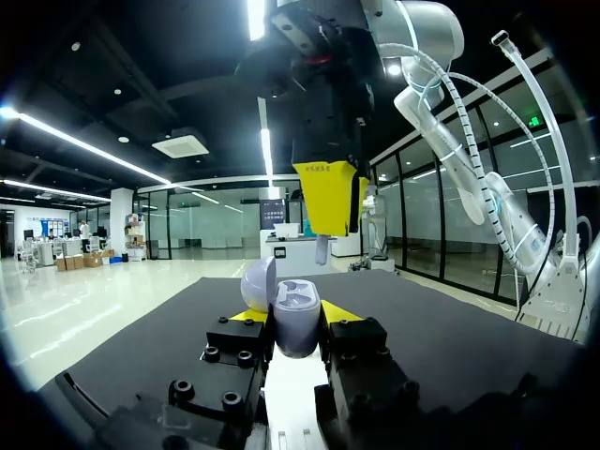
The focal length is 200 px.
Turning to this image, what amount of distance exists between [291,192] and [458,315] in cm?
495.2

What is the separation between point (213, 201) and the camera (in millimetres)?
4814

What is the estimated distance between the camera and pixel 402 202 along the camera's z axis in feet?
11.248

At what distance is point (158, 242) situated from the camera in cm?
452.6

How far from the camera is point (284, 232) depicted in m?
2.914

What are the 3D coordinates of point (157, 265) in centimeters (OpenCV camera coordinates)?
(-354.2, 92.3, 383.4)

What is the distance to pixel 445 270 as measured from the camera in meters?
2.311

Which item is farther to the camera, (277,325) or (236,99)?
(236,99)

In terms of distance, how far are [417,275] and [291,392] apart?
3.324m

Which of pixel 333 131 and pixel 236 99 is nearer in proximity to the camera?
pixel 333 131

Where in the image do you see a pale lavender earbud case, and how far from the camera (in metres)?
[295, 315], 0.090 metres

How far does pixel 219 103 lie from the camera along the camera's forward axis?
7.814ft

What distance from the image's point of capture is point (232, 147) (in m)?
3.840

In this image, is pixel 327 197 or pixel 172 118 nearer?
pixel 327 197

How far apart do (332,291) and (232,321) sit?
0.451 metres

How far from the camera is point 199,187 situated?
481.1 centimetres

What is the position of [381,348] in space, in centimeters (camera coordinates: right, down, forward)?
(3.3, 5.0, 6.7)

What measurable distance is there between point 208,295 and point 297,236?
2.497 meters
